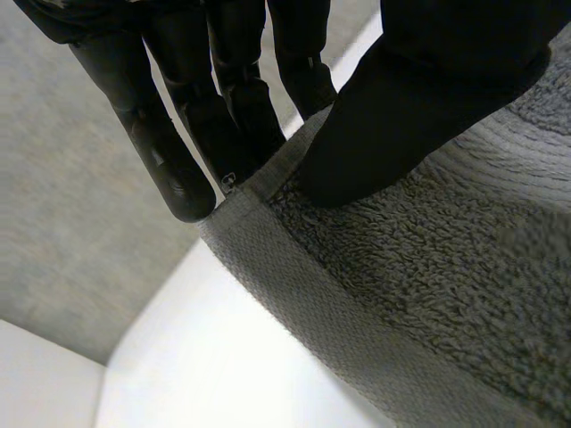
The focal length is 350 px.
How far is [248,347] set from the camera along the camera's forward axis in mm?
270

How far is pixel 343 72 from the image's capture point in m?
0.56

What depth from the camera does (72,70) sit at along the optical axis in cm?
49.1

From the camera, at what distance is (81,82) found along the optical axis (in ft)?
1.63

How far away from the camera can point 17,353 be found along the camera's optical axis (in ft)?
1.52

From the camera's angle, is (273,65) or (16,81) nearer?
(16,81)

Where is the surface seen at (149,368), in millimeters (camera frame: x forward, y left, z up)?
(400, 157, -175)

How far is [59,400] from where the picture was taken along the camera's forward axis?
431 mm

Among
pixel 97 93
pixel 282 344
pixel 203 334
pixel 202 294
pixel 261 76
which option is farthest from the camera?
pixel 261 76

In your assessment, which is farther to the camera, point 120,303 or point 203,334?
point 120,303

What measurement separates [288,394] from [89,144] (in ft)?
1.56

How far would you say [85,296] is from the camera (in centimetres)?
55.0

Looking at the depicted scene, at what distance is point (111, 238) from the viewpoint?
1.803 ft

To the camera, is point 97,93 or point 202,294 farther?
point 97,93

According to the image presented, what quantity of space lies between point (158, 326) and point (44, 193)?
0.26 m

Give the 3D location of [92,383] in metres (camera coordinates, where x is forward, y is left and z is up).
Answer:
(0.499, 0.279, -0.240)

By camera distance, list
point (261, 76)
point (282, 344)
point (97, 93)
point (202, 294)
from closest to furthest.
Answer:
point (282, 344), point (202, 294), point (97, 93), point (261, 76)

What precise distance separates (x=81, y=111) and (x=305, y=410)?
1.676 feet

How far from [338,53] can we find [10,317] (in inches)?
26.92

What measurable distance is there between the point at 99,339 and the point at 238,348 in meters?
0.41

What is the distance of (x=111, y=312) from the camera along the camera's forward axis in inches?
22.37

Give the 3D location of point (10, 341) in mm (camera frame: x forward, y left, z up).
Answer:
(475, 378, -171)

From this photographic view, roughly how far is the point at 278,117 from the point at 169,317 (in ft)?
1.22
